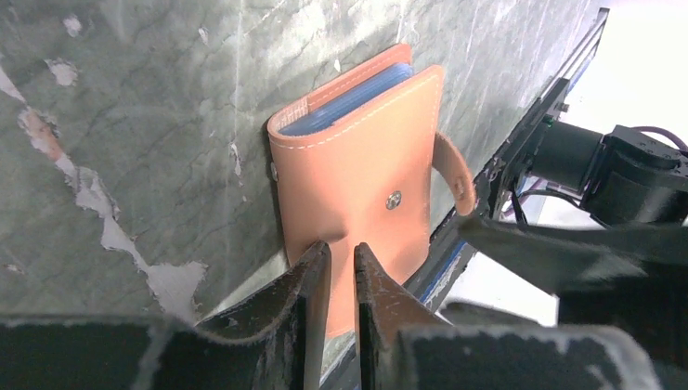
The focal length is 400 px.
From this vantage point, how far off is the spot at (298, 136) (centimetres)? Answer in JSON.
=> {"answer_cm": 11.7}
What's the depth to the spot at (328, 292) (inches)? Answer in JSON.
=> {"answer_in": 6.2}
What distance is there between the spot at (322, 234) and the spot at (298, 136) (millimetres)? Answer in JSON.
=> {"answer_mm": 42}
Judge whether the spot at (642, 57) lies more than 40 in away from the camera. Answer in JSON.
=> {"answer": false}
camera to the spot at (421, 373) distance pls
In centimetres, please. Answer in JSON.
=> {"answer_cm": 3.1}
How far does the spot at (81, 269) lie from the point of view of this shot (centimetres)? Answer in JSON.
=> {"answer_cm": 9.2}
